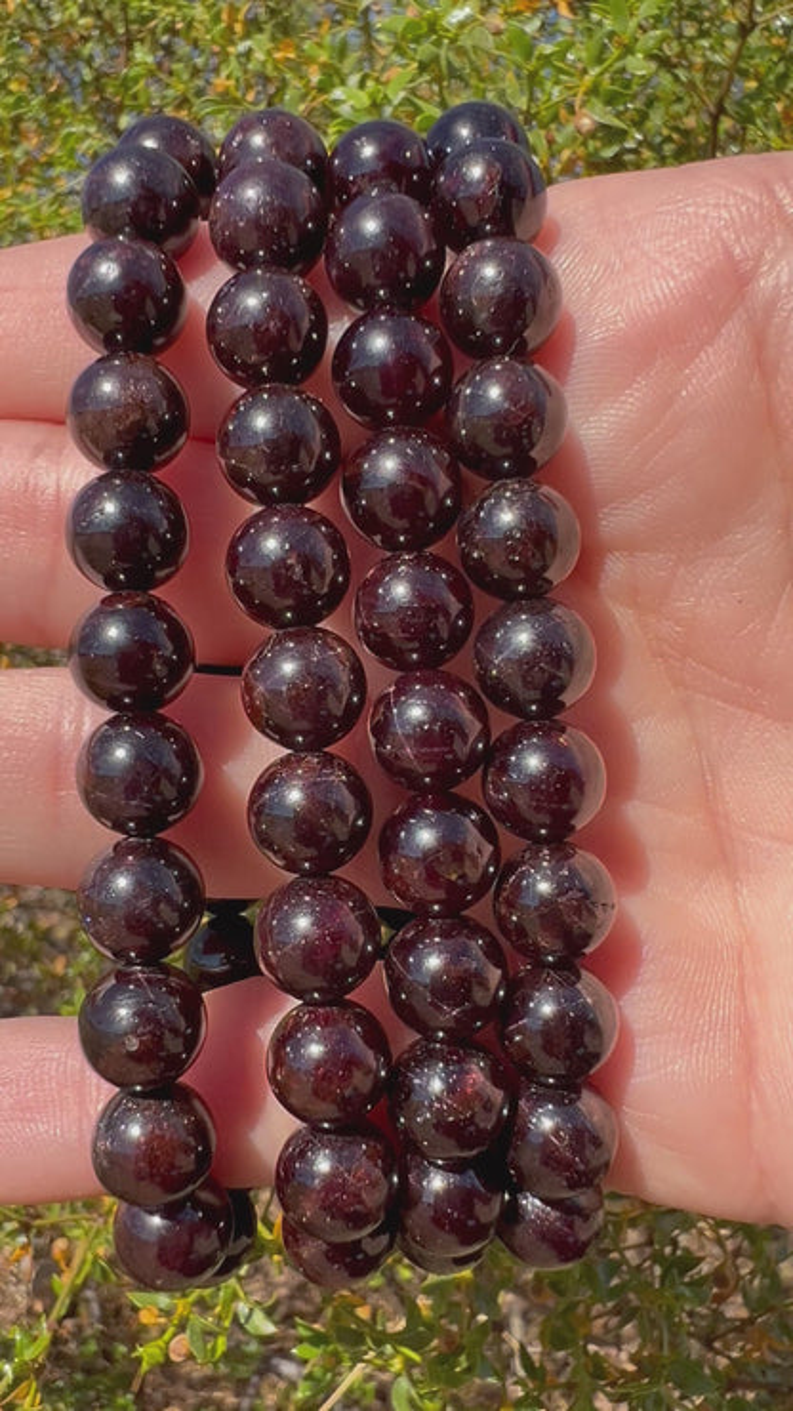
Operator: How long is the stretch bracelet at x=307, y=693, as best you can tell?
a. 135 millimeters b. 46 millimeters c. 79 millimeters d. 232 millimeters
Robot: c
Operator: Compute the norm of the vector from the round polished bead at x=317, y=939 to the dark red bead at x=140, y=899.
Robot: 12 millimeters
